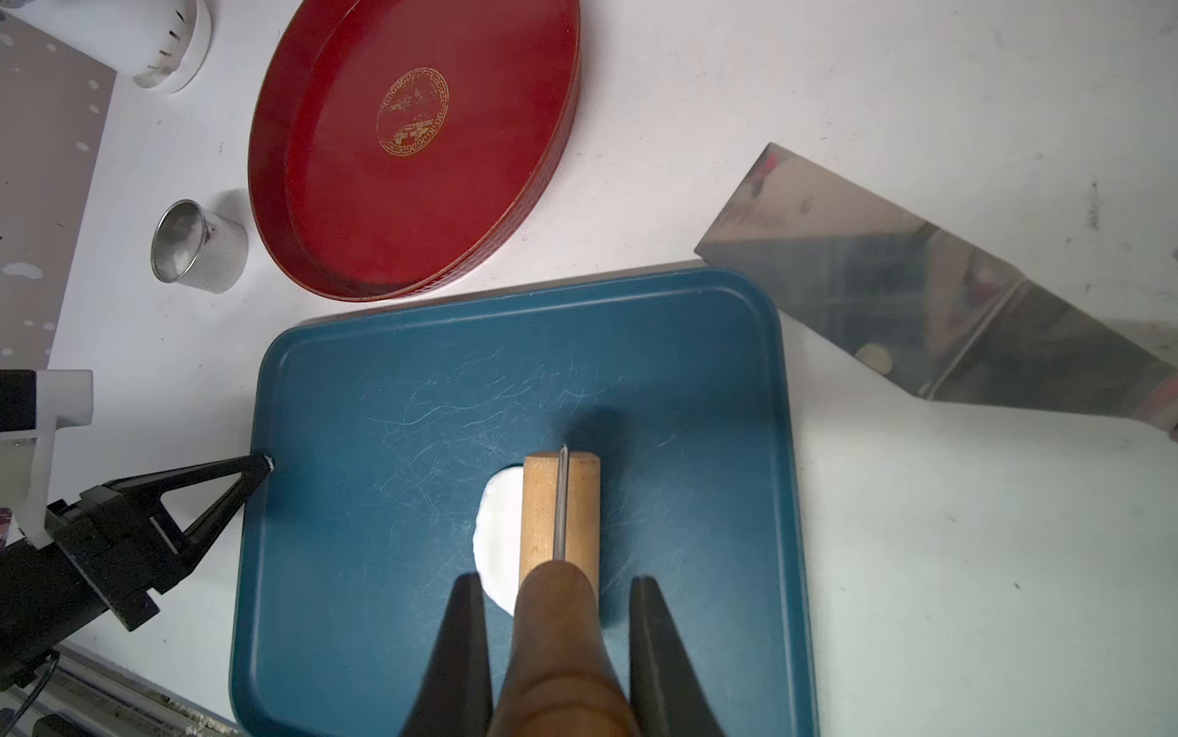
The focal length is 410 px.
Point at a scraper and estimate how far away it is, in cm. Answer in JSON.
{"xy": [893, 287], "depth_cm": 20.7}
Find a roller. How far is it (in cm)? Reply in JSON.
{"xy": [542, 504], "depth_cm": 18.5}
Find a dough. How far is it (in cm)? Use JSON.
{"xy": [499, 533], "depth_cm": 22.9}
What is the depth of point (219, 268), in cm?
36.0
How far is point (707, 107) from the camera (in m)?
0.251
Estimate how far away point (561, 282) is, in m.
0.268
